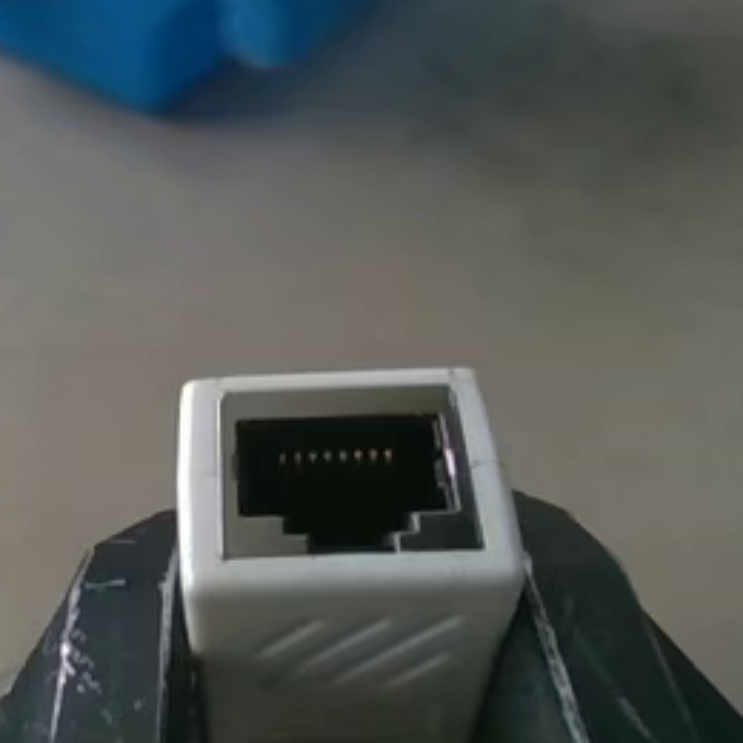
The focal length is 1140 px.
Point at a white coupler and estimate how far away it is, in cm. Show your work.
Location: (341, 561)
Edges: (183, 603), (522, 589)
Span in the image = sqrt((522 - 183)**2 + (603 - 589)**2) = 339 px
True span ~ 2.1 cm
Distance = focal length * true span / span in the image = 1140 * 2.1 / 339 = 7.1 cm
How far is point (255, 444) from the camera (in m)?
0.080
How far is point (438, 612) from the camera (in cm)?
7.0
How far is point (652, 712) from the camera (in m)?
0.064
